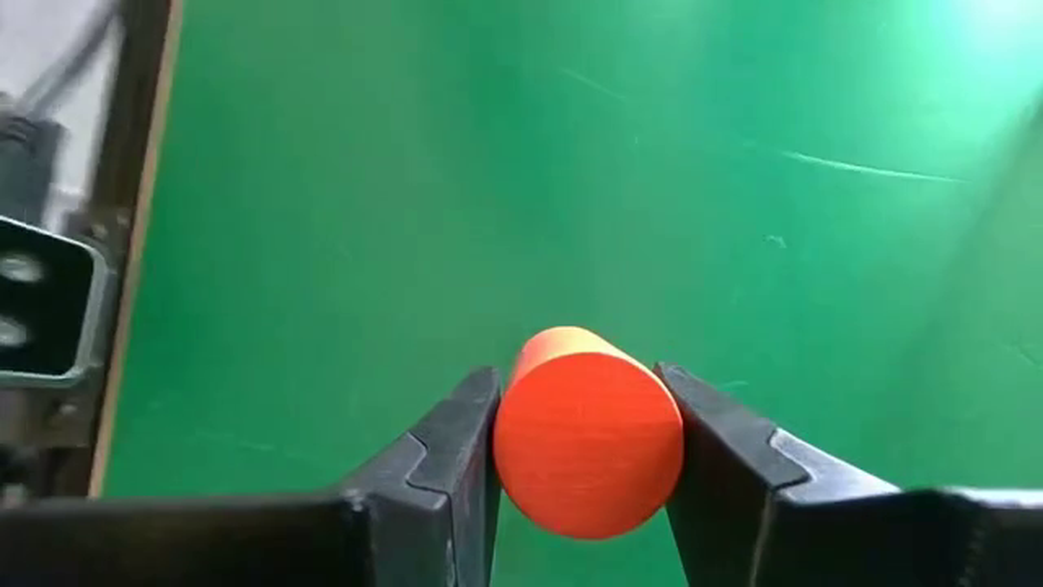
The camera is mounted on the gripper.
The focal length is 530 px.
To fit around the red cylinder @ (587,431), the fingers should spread 1.2in.
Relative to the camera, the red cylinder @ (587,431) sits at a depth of 3.1in.
